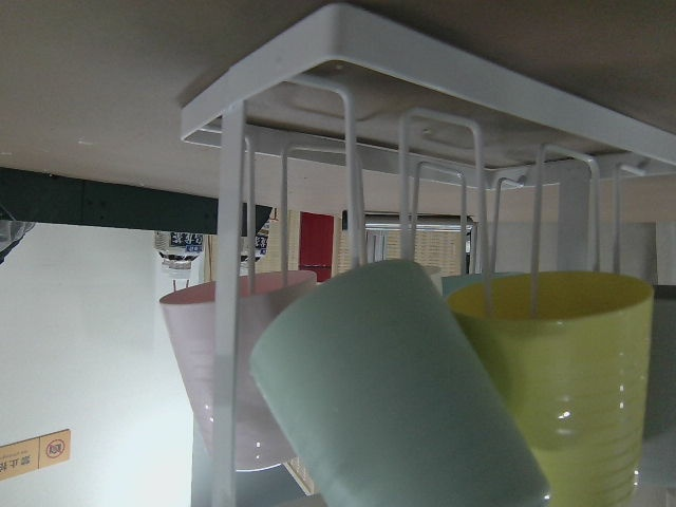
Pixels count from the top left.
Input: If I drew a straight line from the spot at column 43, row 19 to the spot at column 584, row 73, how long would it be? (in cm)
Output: 16.9 centimeters
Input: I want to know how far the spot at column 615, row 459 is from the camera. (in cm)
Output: 16.6 centimeters
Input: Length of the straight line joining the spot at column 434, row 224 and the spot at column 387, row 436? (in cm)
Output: 65.5 centimeters
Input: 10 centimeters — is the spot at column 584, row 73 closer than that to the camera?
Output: No
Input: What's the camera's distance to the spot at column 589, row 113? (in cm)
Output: 18.6 centimeters
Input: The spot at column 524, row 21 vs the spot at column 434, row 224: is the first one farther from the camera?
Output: No
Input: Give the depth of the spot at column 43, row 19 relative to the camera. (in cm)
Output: 14.1 centimeters
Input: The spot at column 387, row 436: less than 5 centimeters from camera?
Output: No
